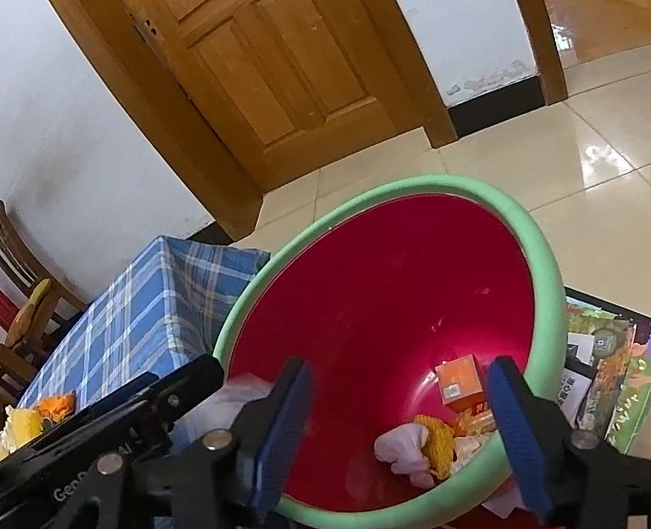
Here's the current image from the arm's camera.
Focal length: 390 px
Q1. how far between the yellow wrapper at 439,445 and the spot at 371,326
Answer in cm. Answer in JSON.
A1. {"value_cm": 13.9}

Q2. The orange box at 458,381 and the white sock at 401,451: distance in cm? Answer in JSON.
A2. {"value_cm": 9.4}

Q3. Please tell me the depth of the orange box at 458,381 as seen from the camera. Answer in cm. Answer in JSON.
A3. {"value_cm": 37.0}

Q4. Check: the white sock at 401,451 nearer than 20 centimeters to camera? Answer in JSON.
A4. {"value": false}

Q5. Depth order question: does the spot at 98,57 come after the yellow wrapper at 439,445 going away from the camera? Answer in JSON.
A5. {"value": true}

